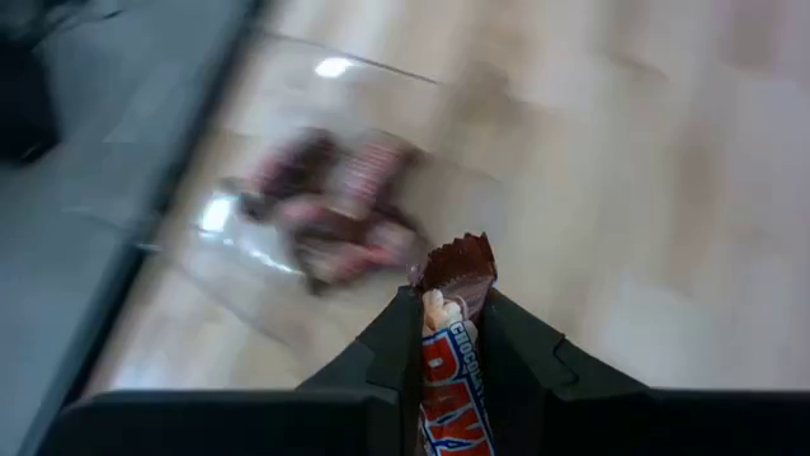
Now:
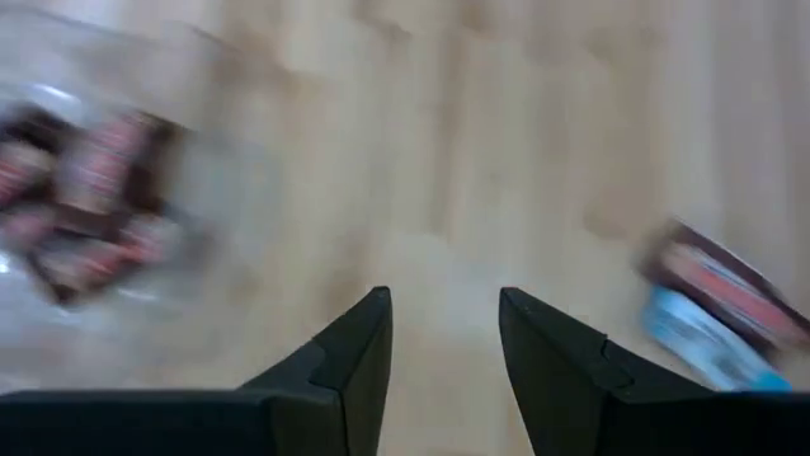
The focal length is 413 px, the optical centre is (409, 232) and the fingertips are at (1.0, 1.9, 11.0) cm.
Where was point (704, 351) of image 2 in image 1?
out of view
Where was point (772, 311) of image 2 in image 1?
out of view
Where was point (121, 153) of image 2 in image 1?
[376, 170]
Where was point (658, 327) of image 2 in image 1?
out of view
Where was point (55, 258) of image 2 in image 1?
[314, 255]
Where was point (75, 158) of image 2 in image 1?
[342, 171]
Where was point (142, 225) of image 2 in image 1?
[386, 232]
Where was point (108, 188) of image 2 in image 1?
[365, 199]
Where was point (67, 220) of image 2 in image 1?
[330, 223]
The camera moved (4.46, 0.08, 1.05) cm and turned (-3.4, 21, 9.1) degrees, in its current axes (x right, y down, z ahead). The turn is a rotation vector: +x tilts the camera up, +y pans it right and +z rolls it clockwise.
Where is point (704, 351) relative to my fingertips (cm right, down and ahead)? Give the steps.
In image 1: out of view, so can't triangulate
Depth ≈ 23.1 cm
Right of the camera ≈ 16.7 cm
Down from the camera ≈ 6.7 cm
From the fingertips = (right, down, depth) − fingertips = (16.7, 6.7, 23.1) − (1.0, 1.9, 11.0) = (15.7, 4.8, 12.1) cm
Is that point where the fingertips would close? no
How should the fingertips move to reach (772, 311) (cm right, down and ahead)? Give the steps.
In image 1: out of view, so can't triangulate
Depth ≈ 23.0 cm
Right of the camera ≈ 20.5 cm
Down from the camera ≈ 4.5 cm
From the fingertips = (right, down, depth) − fingertips = (20.5, 4.5, 23.0) − (1.0, 1.9, 11.0) = (19.5, 2.6, 12.0) cm
Is that point where the fingertips would close? no
